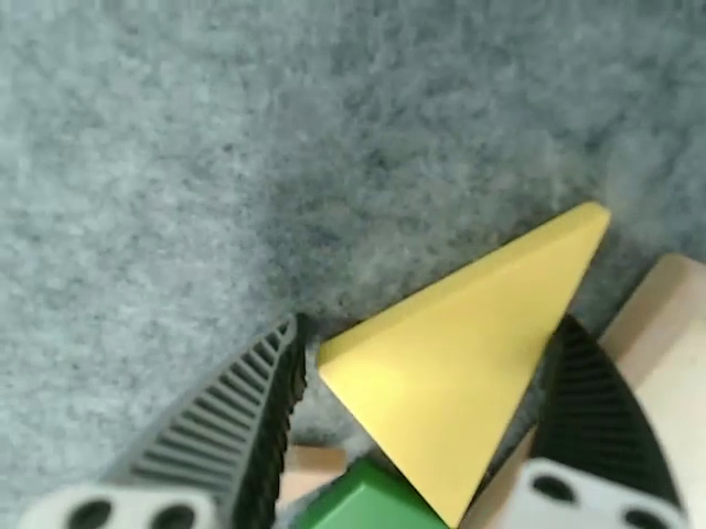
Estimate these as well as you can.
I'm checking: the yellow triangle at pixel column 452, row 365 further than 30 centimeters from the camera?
no
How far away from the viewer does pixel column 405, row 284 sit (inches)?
That's 4.8 inches.
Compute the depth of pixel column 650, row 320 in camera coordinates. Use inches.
Roughly 4.5 inches from the viewpoint.
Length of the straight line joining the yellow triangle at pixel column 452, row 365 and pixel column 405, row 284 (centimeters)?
They're about 2.3 centimeters apart.
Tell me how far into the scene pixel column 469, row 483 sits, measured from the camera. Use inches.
It's roughly 5.6 inches from the lens.
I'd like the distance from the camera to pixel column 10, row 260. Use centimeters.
Maybe 11.4 centimeters.
